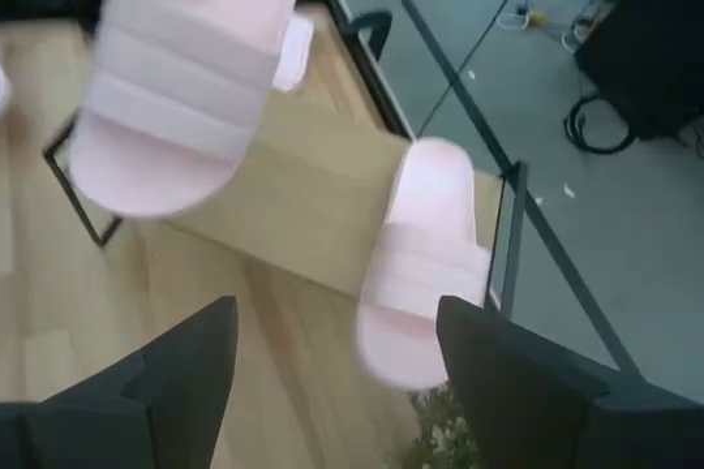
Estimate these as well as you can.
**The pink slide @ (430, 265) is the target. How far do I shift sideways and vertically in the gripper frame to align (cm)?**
right 8.6 / down 7.9

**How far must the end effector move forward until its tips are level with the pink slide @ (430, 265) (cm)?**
20.2

